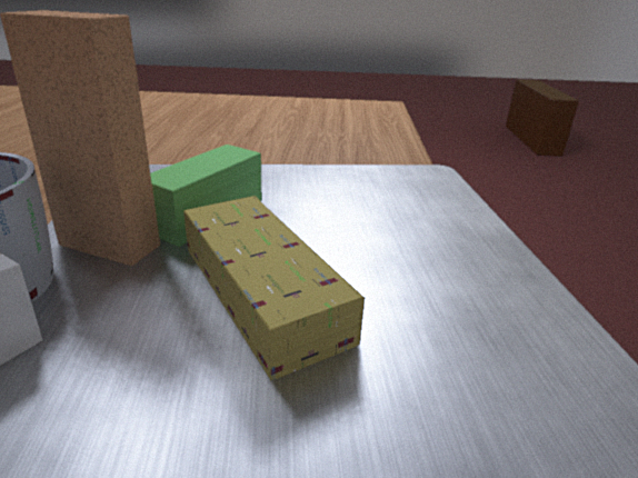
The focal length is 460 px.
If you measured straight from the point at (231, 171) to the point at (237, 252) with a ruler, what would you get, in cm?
13.0
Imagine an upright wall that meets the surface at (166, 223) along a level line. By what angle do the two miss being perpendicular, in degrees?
90
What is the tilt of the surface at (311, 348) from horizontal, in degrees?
90
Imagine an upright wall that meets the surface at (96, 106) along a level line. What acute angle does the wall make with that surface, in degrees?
0
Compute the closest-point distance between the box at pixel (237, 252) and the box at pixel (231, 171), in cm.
0.9
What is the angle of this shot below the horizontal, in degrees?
30
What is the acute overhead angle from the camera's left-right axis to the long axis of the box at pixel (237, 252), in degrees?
59
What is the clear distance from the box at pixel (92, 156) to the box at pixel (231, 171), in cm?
0.7
